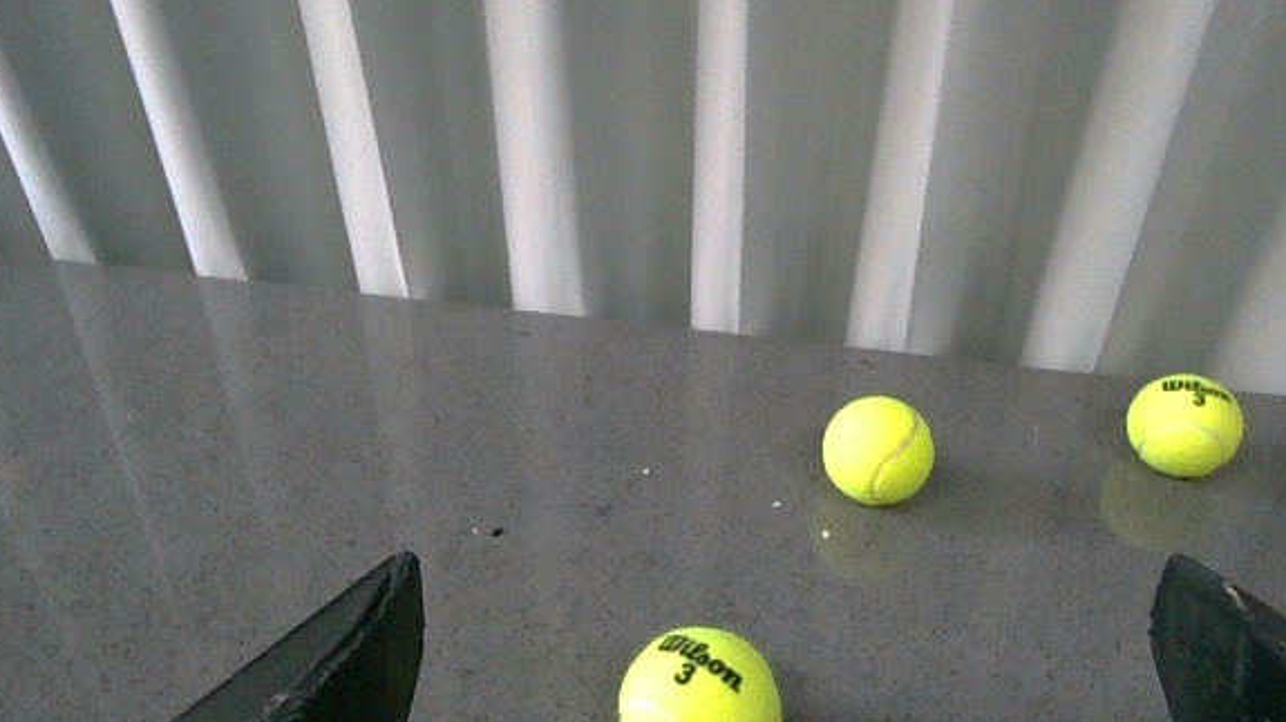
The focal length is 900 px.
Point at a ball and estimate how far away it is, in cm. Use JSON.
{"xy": [703, 716], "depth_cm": 35.0}
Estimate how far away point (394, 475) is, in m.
0.565
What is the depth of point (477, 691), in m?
0.422
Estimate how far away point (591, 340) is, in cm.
73.5
